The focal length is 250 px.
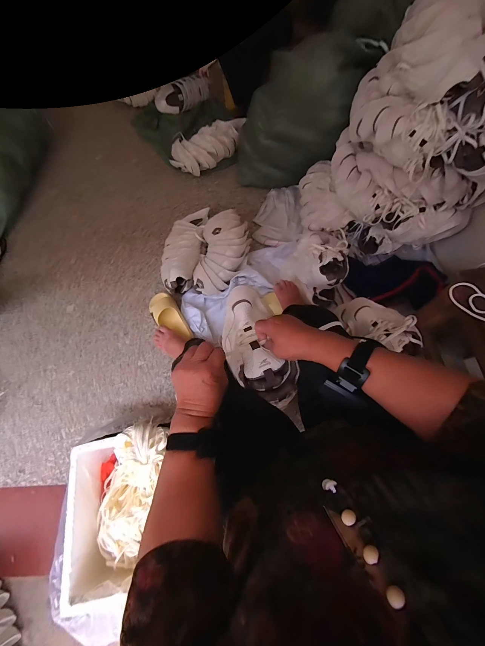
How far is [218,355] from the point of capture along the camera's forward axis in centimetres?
37.4

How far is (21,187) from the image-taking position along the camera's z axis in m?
1.20

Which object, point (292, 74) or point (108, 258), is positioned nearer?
point (292, 74)

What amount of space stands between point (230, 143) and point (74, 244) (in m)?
0.90

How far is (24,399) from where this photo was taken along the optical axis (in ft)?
2.93

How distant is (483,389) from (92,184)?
168.7 cm

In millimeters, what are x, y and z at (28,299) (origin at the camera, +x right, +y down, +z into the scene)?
(-910, -99, 1063)

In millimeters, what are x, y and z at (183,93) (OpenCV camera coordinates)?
(-347, -1359, 1478)

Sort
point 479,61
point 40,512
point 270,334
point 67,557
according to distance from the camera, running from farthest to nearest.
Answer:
point 40,512 > point 67,557 > point 479,61 > point 270,334

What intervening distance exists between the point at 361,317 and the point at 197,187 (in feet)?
3.52

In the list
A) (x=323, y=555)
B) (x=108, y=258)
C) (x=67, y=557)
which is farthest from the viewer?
(x=108, y=258)

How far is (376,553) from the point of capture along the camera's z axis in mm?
171

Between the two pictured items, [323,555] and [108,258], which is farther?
[108,258]

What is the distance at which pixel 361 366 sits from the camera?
1.069 ft

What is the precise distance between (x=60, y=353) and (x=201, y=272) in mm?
627

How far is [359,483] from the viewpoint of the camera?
20.9 centimetres

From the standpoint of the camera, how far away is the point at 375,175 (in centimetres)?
74.7

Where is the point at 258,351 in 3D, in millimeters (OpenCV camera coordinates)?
(28, 50, 434)

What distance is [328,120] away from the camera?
2.679 ft

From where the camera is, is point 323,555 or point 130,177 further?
point 130,177

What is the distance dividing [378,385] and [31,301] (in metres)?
1.31

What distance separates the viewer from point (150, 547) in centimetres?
26.2

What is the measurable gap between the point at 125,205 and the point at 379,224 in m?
1.18
